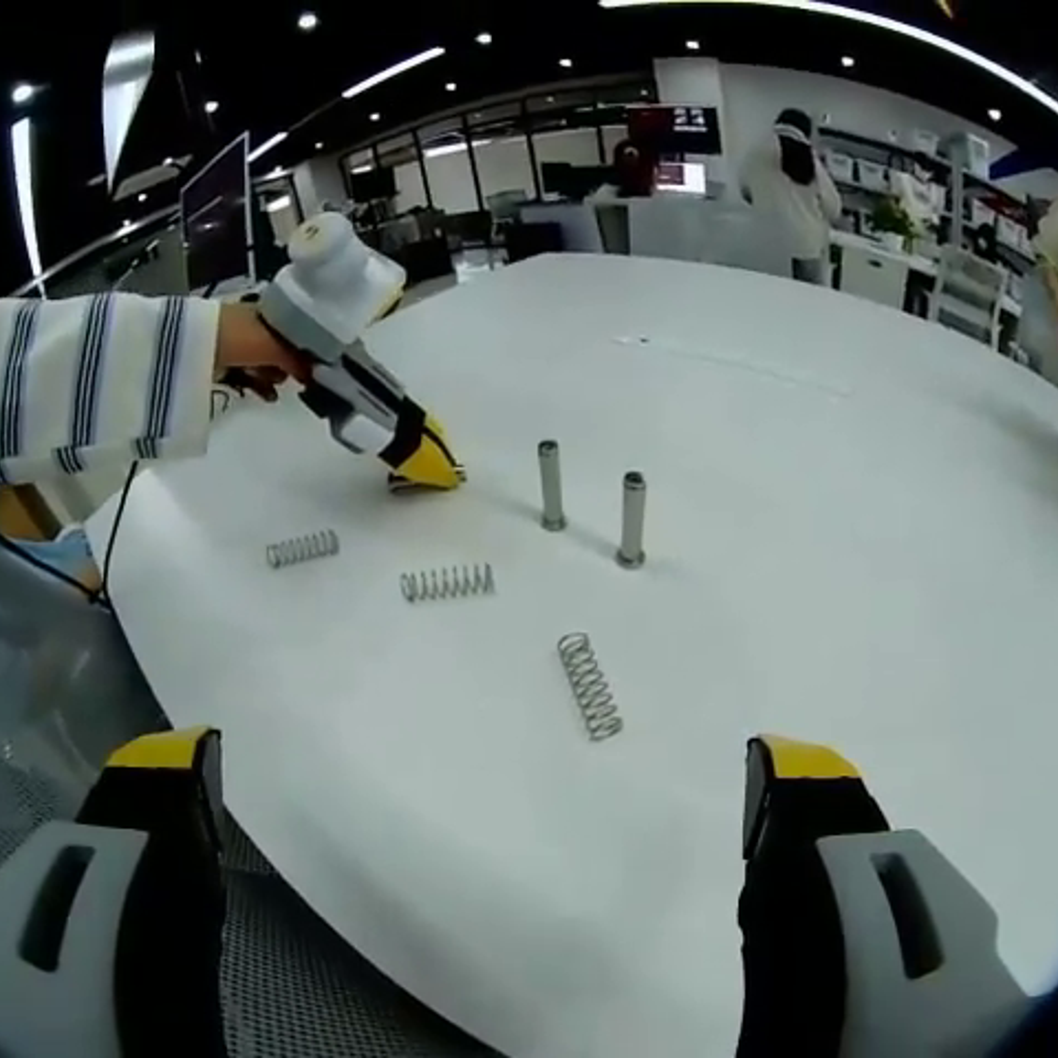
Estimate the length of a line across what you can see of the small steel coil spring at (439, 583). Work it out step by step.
Actual size: about 5.5 cm
Opposite edges: (400, 588), (492, 578)
Apparent size = sqrt((492 - 400)^2 + (588 - 578)^2) = 93 px
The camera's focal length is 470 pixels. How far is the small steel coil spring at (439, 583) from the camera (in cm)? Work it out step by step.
Distance from the camera = focal length * actual size / apparent size = 470 * 5.5 / 93 = 27.8 cm
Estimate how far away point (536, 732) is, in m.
0.197
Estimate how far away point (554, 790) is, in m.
0.176
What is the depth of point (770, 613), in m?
0.214
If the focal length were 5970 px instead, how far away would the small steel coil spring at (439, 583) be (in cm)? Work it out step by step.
Distance from the camera = focal length * actual size / apparent size = 5970 * 5.5 / 93 = 353.1 cm
